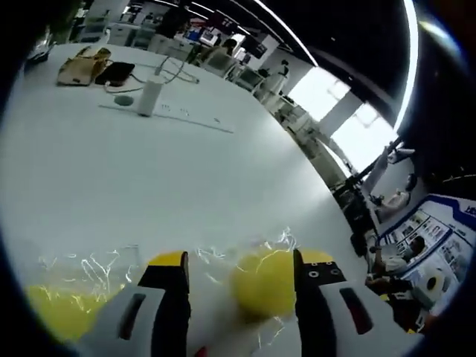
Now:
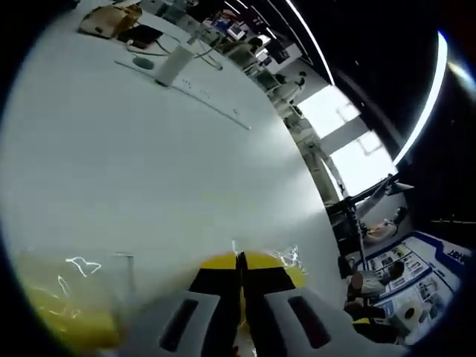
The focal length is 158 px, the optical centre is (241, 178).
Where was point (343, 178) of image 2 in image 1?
[348, 156]
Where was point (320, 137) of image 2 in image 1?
[318, 120]
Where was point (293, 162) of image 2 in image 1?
[289, 154]
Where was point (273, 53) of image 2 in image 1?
[250, 49]
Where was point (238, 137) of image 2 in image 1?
[224, 144]
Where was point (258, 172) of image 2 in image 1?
[250, 173]
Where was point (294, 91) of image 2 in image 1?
[280, 82]
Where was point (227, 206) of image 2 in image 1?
[221, 210]
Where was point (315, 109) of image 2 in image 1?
[306, 94]
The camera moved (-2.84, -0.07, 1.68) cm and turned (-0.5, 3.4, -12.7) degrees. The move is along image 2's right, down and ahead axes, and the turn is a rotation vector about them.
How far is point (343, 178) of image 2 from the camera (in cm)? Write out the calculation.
Same point in image 1: (348, 156)
Lens distortion: too large to triangulate
Estimated depth ≈ 378.3 cm
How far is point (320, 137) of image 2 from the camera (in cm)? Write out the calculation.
Same point in image 1: (318, 120)
Lens distortion: too large to triangulate
Estimated depth ≈ 435.1 cm
